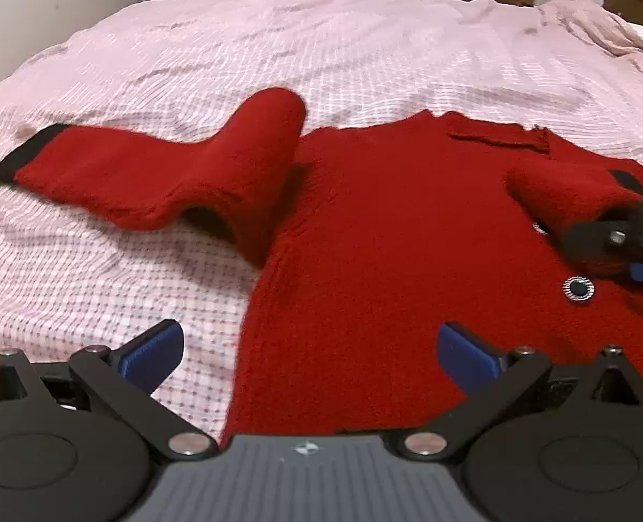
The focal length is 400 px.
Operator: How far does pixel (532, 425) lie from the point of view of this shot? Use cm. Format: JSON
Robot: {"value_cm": 6.3}
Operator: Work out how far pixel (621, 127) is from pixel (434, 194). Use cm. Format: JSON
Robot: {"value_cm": 37.7}
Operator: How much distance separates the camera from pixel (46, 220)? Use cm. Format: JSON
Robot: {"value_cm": 27.8}
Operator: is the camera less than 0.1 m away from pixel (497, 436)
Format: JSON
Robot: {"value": true}
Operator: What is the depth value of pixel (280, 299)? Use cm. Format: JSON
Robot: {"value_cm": 22.3}
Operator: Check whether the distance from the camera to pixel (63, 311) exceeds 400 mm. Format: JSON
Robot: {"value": false}
